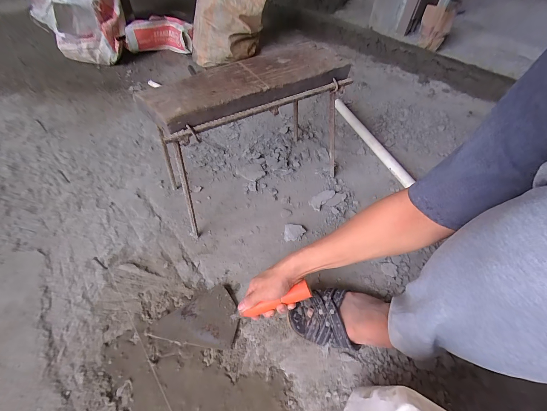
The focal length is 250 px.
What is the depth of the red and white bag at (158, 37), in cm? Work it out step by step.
Opposite edges: (125, 33), (192, 35)
Real size ≈ 31.8 cm
Size in the image = √((192 − 125)² + (35 − 33)²) = 67 px
Depth = focal length × real size ÷ size in the image = 250 × 31.8 ÷ 67 = 118.7 cm
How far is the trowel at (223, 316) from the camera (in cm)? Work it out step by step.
Opposite edges: (148, 334), (310, 292)
Real size ≈ 32.3 cm
Size in the image = √((310 − 148)² + (334 − 292)²) = 167 px
Depth = focal length × real size ÷ size in the image = 250 × 32.3 ÷ 167 = 48.4 cm
